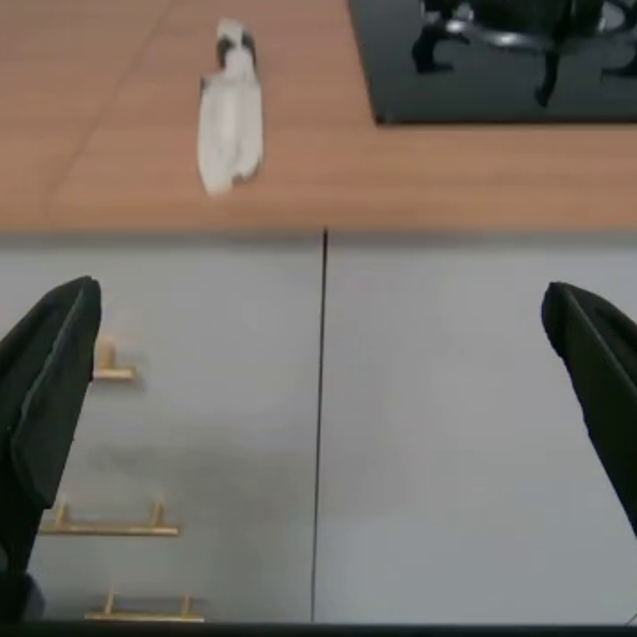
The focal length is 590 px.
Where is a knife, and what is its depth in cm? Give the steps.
Location: (229, 123)
Opposite edges: (200, 107), (261, 107)
Size in pixels = 261 - 200 = 61 px
Actual size ≈ 4.1 cm
Distance from the camera = focal length · actual size / size in pixels = 590 · 4.1 / 61 = 39.7 cm
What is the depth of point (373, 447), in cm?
51.6
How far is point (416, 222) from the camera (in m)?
0.321
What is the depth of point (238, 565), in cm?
75.4
